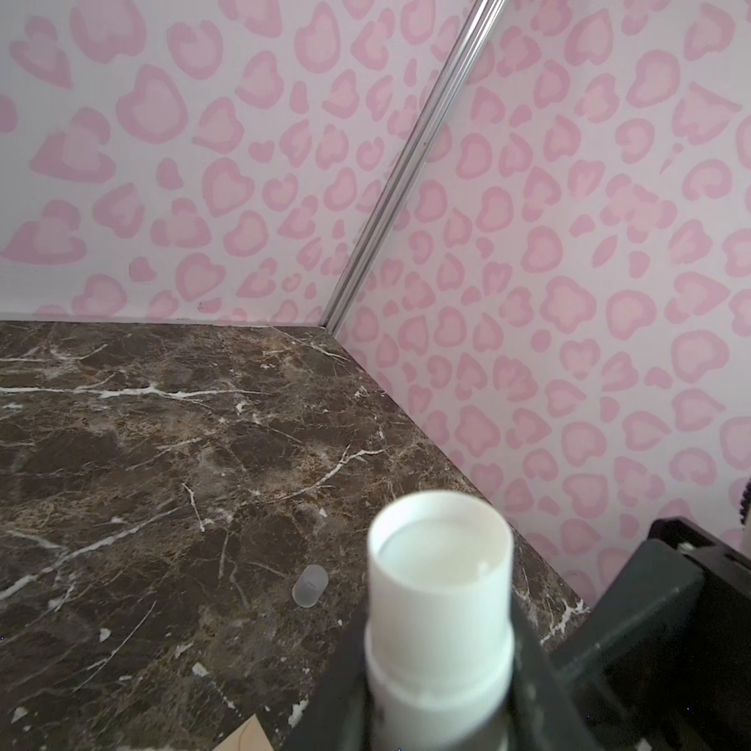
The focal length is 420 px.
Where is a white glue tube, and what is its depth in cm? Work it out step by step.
Pixel: (441, 543)
Opposite edges: (368, 621), (510, 621)
Span in the image = 510 - 368 = 142 px
True span ≈ 2.2 cm
Distance = focal length × true span / span in the image = 420 × 2.2 / 142 = 6.5 cm
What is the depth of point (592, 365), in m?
0.674
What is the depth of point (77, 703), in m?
0.259
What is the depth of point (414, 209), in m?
0.802
